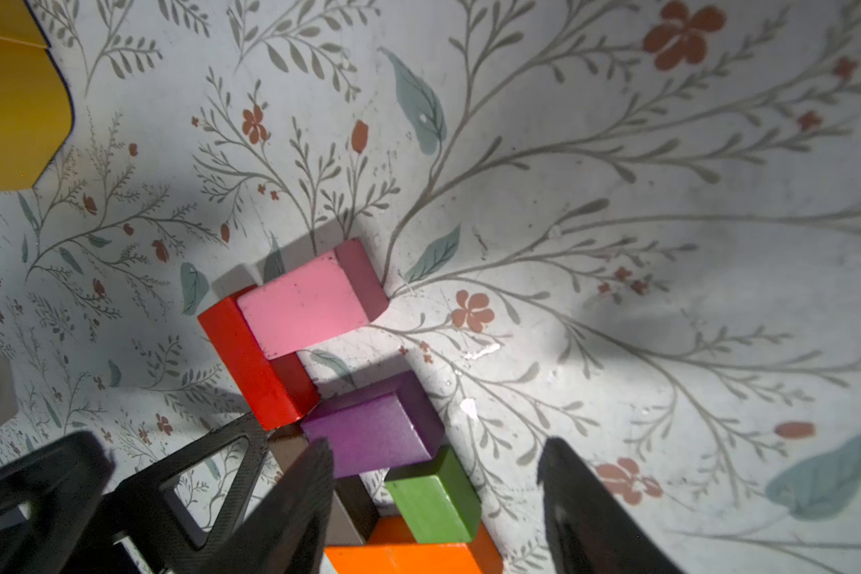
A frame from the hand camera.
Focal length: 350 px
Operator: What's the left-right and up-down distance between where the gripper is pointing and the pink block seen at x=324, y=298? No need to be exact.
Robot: 4 centimetres left, 2 centimetres up
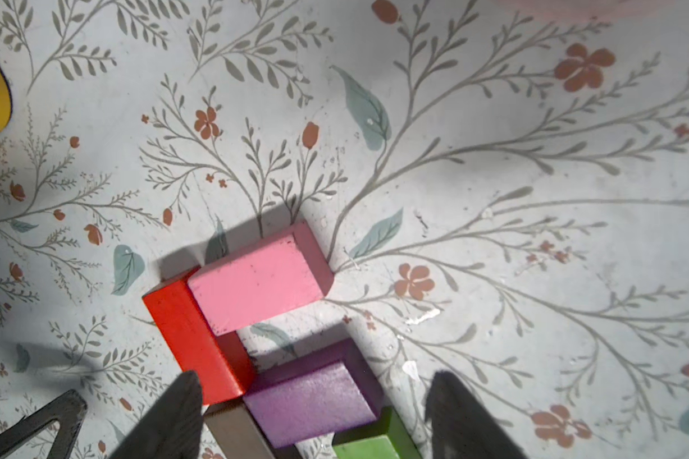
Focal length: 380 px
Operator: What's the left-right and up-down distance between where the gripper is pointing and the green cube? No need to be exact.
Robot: 2 centimetres right, 8 centimetres down
